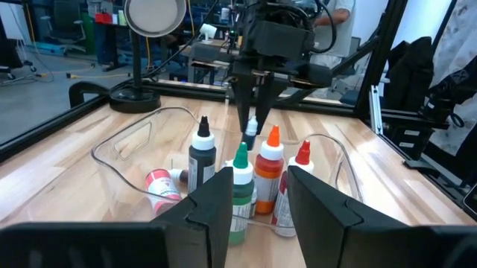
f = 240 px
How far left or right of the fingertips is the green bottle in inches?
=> left 0.3 in
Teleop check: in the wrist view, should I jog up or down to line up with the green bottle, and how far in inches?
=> down 2.9 in
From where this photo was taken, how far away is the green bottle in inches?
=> 9.7 in
